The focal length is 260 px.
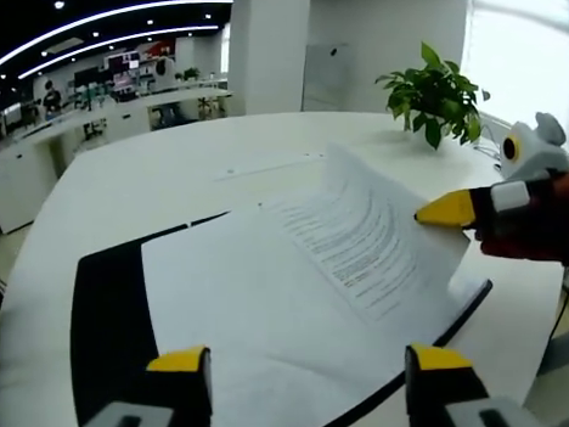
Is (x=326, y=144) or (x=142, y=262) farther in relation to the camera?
(x=326, y=144)

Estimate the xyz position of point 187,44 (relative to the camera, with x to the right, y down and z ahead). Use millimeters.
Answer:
(-2759, -4680, 5596)

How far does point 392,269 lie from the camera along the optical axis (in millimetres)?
274

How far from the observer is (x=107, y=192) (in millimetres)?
459

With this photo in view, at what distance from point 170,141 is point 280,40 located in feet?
7.940

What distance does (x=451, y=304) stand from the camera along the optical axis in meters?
0.221

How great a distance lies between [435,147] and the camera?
0.702 m

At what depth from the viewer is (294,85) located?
2884 millimetres

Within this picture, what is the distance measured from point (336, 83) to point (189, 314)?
3429 millimetres

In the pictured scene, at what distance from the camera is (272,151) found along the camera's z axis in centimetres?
64.3

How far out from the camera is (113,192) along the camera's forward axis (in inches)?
18.00

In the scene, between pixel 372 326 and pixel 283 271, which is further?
pixel 283 271

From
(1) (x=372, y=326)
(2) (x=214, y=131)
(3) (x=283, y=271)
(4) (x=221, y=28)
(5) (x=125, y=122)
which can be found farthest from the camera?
(4) (x=221, y=28)

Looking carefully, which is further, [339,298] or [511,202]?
[339,298]

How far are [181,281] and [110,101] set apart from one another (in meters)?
3.649

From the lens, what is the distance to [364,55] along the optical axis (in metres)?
2.541

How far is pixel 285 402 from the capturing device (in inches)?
6.10

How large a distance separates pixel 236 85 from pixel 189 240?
2.906 m

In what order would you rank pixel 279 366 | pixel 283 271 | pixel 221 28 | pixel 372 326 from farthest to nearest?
pixel 221 28, pixel 283 271, pixel 372 326, pixel 279 366

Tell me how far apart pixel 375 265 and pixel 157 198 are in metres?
0.378

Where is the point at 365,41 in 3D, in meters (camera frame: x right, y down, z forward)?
(0.898, -2.074, 2.453)

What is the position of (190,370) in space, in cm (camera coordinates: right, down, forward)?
(-3.7, 5.7, 7.8)

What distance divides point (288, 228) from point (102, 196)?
41.2 cm
